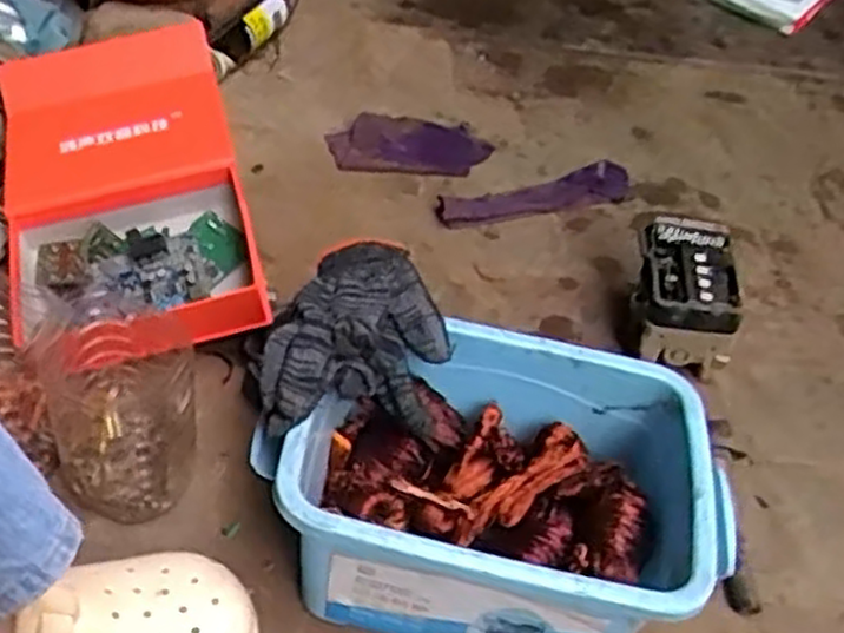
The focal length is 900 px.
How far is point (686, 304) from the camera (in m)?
0.798
